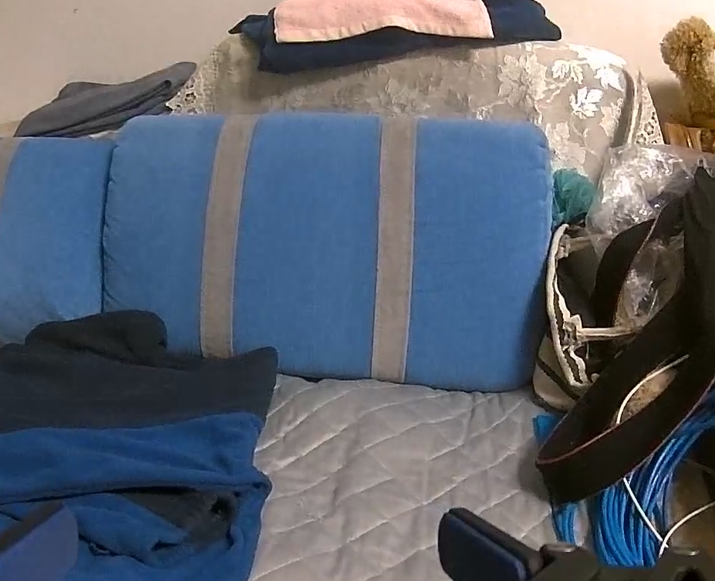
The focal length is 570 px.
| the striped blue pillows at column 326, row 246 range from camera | 70 cm. |
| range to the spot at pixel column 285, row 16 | 75 cm. |
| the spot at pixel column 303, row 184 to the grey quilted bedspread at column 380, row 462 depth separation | 15 cm. |
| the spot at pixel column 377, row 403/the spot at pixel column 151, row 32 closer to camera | The spot at pixel column 377, row 403. |
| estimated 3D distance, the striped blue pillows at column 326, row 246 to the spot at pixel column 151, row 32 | 60 cm. |
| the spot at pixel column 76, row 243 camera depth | 75 cm. |
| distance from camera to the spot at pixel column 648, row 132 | 76 cm. |
